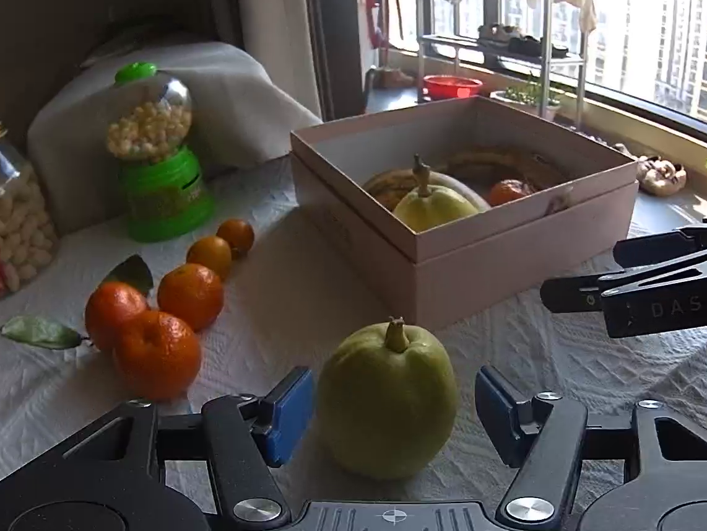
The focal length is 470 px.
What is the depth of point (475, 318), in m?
0.272
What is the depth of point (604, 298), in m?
0.170
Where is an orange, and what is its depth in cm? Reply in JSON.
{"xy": [155, 353], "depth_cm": 20.8}
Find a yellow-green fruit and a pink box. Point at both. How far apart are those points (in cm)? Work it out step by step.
Yellow-green fruit: pixel (441, 205), depth ≈ 25.6 cm
Pink box: pixel (434, 277), depth ≈ 24.3 cm
Offset in the image plane ≈ 4.0 cm
Depth offset = 25.6 - 24.3 = 1.3 cm
Total distance = √(offset in the image plane² + depth offset²) = √(4.0² + 1.3²) = 4.2 cm
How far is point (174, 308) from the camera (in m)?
0.257
